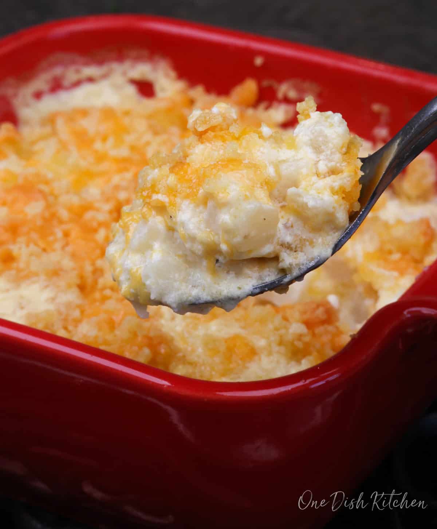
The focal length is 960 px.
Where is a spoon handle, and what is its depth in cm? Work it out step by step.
Position in the image: (391, 163)
Opposite edges: (332, 252), (436, 97)
Span in the image = √((436 - 332)² + (252 - 97)²) = 187 px
True span ≈ 4.3 cm
Depth = focal length × true span / span in the image = 960 × 4.3 / 187 = 22.1 cm
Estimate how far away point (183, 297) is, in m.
0.214
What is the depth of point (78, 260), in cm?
27.1
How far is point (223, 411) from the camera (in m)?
0.212
